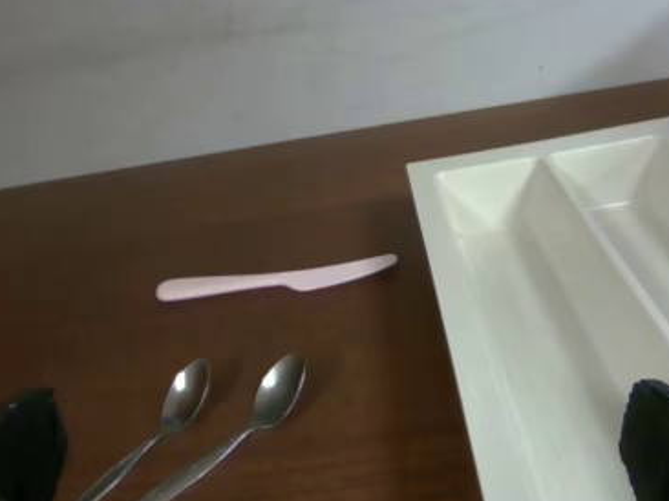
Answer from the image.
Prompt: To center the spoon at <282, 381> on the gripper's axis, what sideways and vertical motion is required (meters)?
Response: The sideways and vertical offset from the gripper's axis to the spoon at <282, 381> is 0.034 m left and 0.150 m down.

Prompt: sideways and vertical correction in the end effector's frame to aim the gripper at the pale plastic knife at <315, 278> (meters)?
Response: Move the gripper 0.022 m left and 0.153 m down.

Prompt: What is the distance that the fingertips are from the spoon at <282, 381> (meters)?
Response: That's about 0.230 m.

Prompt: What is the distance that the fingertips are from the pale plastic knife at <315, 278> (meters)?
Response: That's about 0.316 m.

